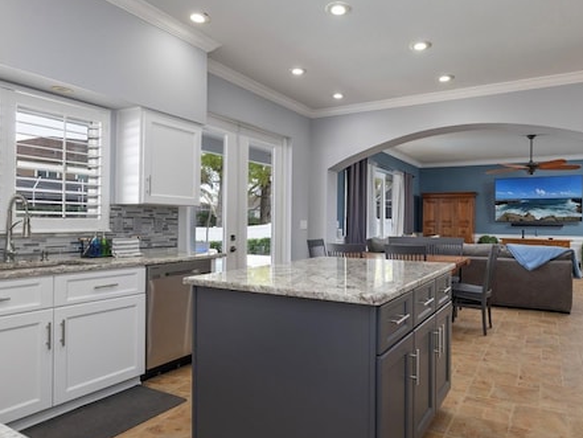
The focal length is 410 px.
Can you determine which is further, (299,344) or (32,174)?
(32,174)

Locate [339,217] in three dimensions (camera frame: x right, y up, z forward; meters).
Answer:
(0.84, 0.02, 6.97)

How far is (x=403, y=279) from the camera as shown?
6.19ft

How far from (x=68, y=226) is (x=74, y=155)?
1.74 feet

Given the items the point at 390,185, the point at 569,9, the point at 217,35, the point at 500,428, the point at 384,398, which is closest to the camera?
the point at 384,398

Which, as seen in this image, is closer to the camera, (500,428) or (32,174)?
(500,428)

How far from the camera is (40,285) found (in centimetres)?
248

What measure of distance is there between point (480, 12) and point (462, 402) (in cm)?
284

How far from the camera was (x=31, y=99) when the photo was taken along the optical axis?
295cm

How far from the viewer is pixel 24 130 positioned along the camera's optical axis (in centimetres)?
293

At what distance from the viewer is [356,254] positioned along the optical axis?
4.76 m

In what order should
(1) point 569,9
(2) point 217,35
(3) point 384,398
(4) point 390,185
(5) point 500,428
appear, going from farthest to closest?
(4) point 390,185, (2) point 217,35, (1) point 569,9, (5) point 500,428, (3) point 384,398

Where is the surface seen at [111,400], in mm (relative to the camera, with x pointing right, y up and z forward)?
(-1163, -1194, 2827)

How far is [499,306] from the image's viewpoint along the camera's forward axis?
531 cm

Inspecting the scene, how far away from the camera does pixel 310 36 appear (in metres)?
3.56

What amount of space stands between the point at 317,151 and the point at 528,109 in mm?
2701

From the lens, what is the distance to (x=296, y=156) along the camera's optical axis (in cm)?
553

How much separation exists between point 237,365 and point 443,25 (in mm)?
3002

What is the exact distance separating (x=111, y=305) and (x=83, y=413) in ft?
2.15

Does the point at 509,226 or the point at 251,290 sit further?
the point at 509,226

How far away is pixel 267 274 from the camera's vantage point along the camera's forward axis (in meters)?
2.10

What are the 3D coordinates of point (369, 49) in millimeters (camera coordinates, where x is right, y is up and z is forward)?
(734, 1563, 3734)

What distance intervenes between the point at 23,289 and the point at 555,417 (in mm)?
3187
